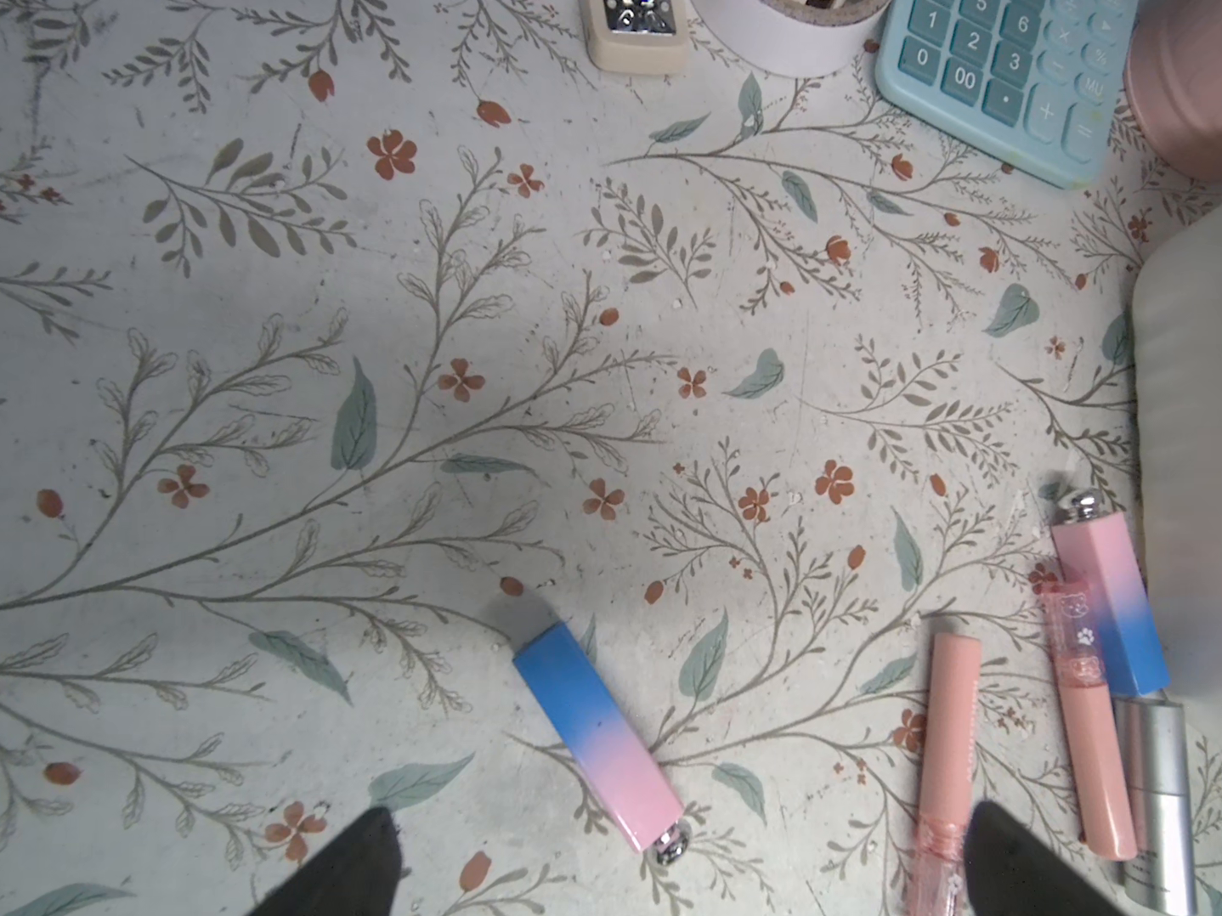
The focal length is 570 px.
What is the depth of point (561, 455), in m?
0.202
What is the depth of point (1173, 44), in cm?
27.3
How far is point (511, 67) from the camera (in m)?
0.214
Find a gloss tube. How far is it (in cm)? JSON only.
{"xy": [635, 794], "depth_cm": 17.5}
